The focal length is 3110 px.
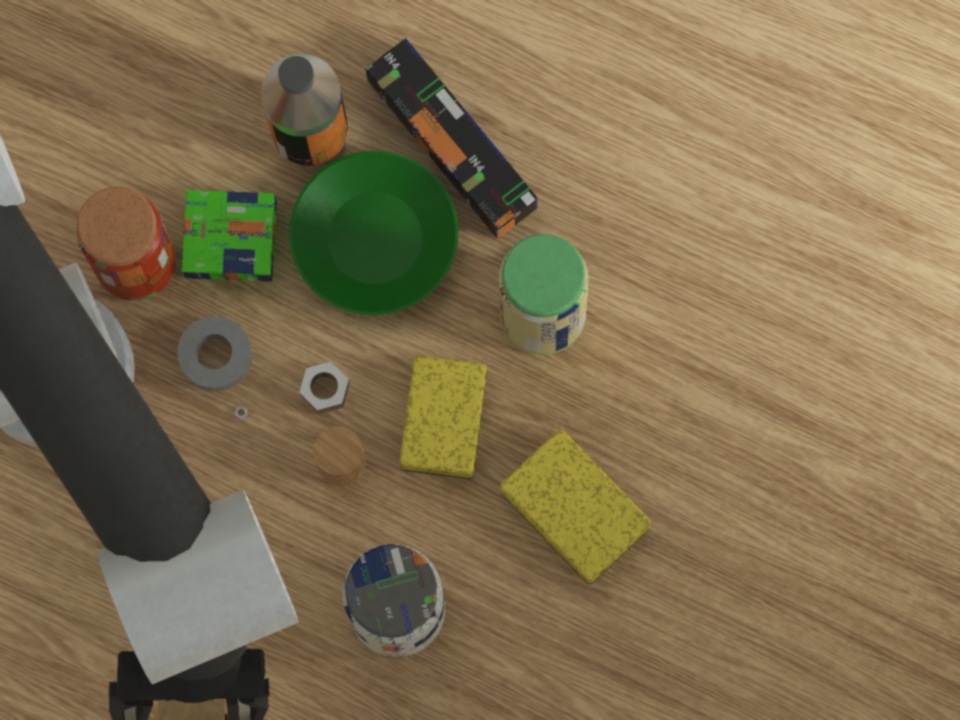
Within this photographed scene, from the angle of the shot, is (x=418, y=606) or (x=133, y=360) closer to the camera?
(x=418, y=606)

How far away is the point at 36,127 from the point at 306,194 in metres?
0.26

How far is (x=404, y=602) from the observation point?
2.58 meters

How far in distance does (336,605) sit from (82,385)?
1.818 ft

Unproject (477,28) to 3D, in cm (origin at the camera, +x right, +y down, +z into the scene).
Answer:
(-0.2, -30.0, 281.1)

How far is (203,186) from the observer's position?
9.135 ft

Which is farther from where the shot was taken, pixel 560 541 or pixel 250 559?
pixel 560 541

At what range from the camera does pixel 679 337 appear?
274.7cm

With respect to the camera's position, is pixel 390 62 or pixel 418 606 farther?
pixel 390 62

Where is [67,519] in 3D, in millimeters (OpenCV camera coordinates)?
(-361, 140, 2722)

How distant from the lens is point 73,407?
2.21m

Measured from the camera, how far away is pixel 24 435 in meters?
2.70

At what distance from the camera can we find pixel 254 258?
2.74 m

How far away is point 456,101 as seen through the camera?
2757 mm

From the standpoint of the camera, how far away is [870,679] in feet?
8.79

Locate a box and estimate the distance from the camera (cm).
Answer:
(451, 138), 275.0 cm

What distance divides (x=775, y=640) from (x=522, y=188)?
453mm

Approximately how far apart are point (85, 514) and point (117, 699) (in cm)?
21.3
